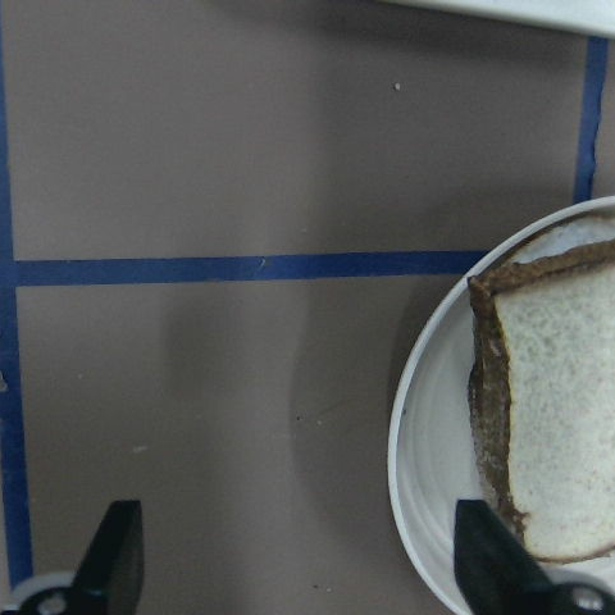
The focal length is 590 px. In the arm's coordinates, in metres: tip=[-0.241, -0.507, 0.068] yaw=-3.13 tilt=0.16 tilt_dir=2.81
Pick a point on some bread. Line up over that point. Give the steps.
Bread: at (561, 378)
Going straight down, the gripper lands at: (245, 411)
Gap right in the picture ≈ 0.106 m
Gap up in the picture ≈ 0.023 m
Picture right, in the arm's axes = (cos(yaw), sin(yaw)) = (cos(-3.13), sin(-3.13)) = (-1.000, -0.012)
Picture up, in the arm's axes = (-sin(yaw), cos(yaw)) = (0.012, -1.000)
Move = gap right × picture right + gap up × picture up = 0.106 × (-1.000, -0.012) + 0.023 × (0.012, -1.000) = (-0.106, -0.024) m
New position = tip + move = (-0.241, -0.507) + (-0.106, -0.024) = (-0.347, -0.531) m
Length of the move = √((-0.106)² + (-0.024)²) = 0.109 m
Already lined up (within 0.02 m)? 0.109 ≥ 0.02, so no
